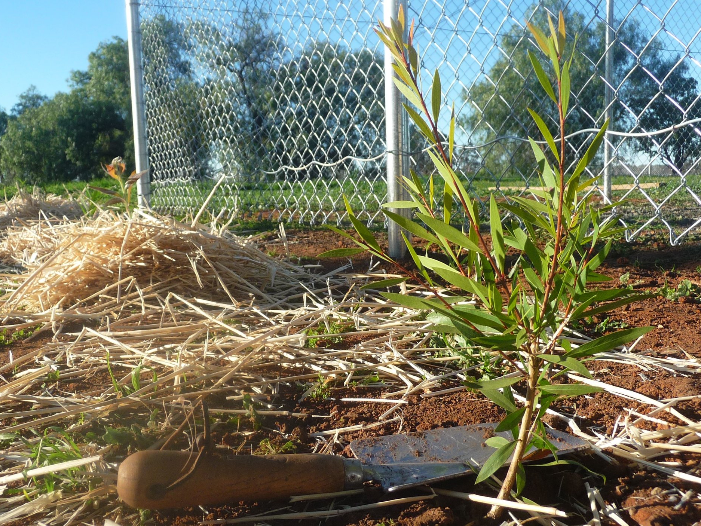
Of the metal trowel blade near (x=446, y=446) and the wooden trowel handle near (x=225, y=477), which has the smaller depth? wooden trowel handle
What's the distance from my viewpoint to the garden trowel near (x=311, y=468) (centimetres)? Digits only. 40.3
